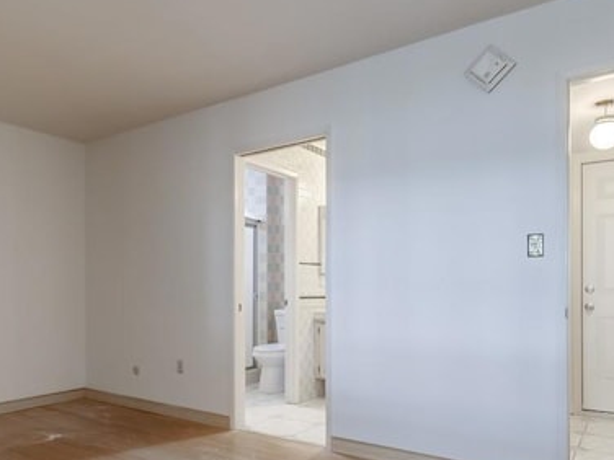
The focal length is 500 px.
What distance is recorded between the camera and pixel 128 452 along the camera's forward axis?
10.3ft

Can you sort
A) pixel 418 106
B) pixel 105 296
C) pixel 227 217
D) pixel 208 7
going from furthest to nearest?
pixel 105 296 > pixel 227 217 > pixel 418 106 > pixel 208 7

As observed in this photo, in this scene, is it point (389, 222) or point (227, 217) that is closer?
point (389, 222)

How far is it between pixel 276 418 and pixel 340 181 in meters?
2.06

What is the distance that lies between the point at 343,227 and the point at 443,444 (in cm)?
146

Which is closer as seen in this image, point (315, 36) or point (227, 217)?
point (315, 36)

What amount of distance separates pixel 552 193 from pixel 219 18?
200 centimetres

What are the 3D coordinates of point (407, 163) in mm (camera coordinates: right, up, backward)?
(605, 395, -3199)

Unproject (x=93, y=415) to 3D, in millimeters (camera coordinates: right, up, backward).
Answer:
(-1845, -1603, -4113)

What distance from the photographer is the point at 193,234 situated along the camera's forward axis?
13.7ft

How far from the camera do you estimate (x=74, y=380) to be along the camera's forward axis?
4.72m

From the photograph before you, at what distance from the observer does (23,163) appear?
14.8ft

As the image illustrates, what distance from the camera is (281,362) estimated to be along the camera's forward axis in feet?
16.7

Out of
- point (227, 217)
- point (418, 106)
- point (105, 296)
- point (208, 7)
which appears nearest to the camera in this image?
point (208, 7)

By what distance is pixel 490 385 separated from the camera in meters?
2.80

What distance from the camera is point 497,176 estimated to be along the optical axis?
2.91 m

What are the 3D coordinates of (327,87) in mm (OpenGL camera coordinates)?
(127, 963, -3565)

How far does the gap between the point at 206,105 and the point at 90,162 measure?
65.6 inches

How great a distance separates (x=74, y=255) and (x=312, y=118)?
2.88m

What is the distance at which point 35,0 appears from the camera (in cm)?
257

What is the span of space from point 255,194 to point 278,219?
0.41 meters

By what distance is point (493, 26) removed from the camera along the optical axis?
300 centimetres

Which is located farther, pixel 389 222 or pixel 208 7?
pixel 389 222
